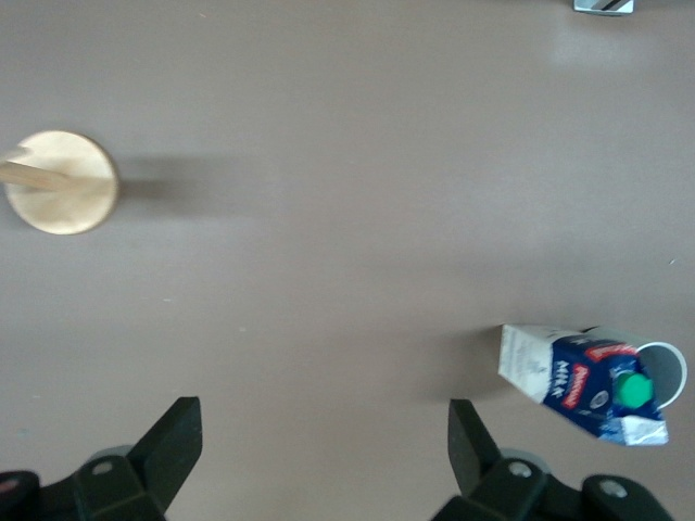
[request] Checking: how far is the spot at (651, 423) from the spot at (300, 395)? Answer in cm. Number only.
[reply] 39.0
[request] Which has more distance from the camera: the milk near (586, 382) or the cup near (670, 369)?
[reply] cup
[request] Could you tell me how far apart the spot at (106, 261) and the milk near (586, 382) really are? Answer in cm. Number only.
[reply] 57.3
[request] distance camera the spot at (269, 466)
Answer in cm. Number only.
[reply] 56.8
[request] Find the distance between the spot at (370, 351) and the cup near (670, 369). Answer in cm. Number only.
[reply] 37.3
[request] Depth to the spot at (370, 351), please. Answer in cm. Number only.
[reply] 56.7
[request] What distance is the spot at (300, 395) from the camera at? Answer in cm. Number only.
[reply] 56.4
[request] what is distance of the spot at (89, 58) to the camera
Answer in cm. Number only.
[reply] 51.1
